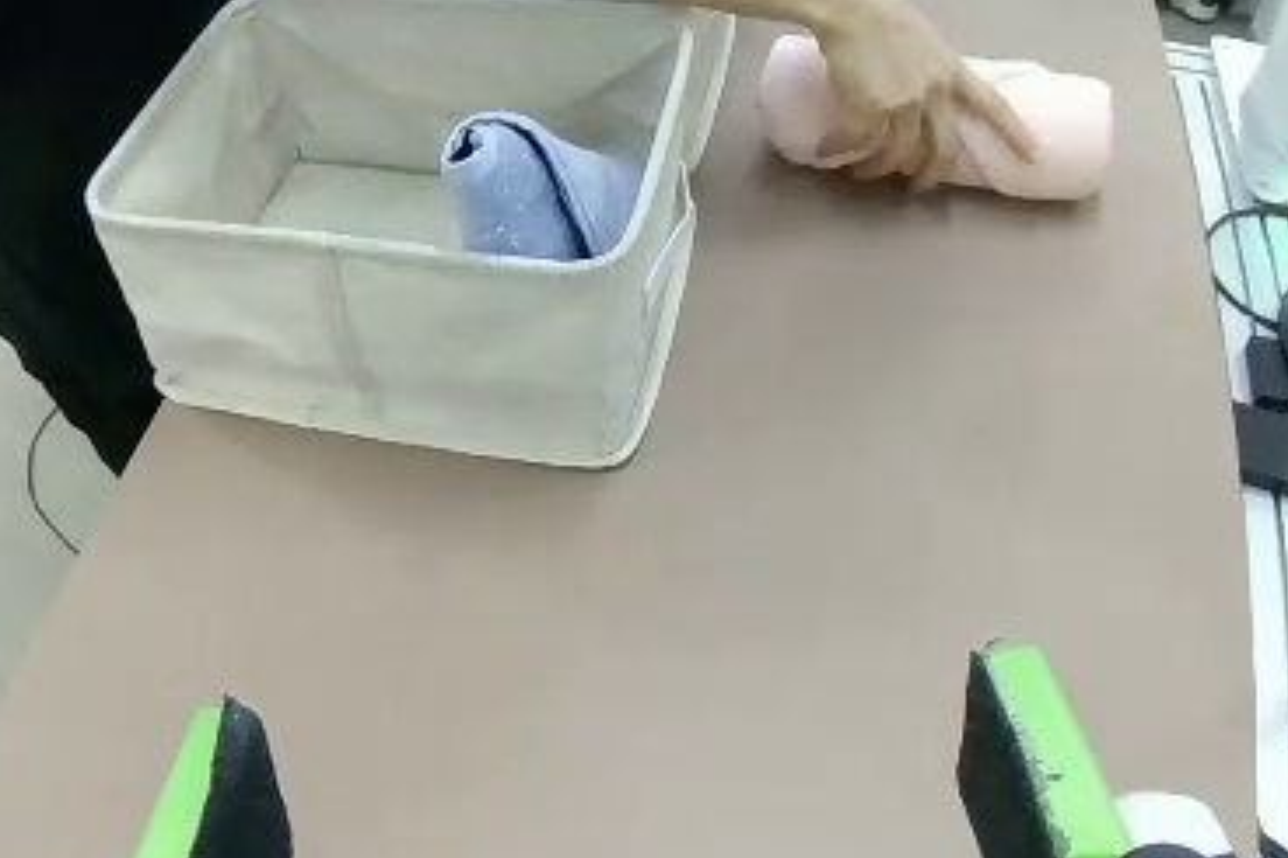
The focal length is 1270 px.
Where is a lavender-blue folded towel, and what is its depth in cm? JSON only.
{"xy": [533, 180], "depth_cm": 56.0}
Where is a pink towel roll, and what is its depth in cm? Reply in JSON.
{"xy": [1065, 138], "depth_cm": 69.9}
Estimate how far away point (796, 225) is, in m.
0.753
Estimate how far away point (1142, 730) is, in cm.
51.1
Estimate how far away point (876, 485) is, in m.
0.621
